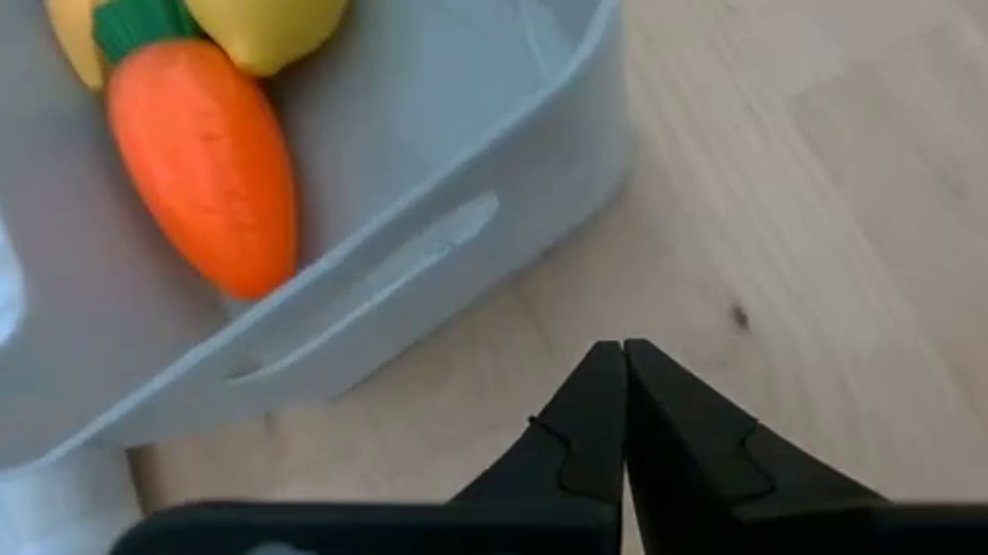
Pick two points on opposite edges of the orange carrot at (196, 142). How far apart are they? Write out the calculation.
True span: about 3.8 cm
Opposite edges: (130, 176), (270, 106)
Span in pixels = sqrt((270 - 130)^2 + (176 - 106)^2) = 157 px
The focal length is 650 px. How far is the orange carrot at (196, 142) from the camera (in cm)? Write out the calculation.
Depth = focal length * true span / span in pixels = 650 * 3.8 / 157 = 15.7 cm
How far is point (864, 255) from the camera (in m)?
0.147
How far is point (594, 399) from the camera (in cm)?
7.9
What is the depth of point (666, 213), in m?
0.160
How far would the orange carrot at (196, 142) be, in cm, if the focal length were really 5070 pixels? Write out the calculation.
Depth = focal length * true span / span in pixels = 5070 * 3.8 / 157 = 122.7 cm
